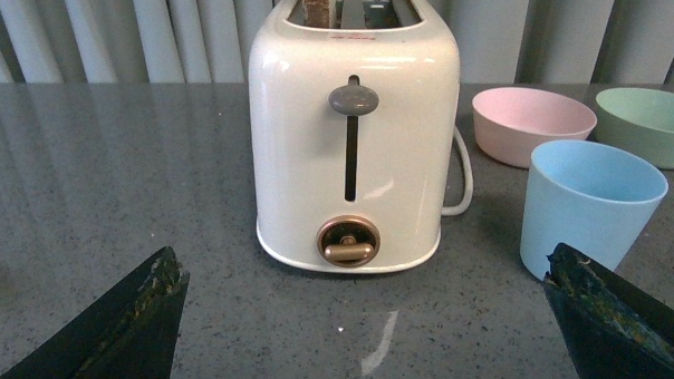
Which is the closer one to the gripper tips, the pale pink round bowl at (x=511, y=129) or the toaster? the toaster
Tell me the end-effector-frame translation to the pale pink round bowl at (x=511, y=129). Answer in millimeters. 169 millimeters right, 110 millimeters down, 285 millimeters forward
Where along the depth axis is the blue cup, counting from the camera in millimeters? 306 millimeters
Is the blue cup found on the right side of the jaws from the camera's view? yes
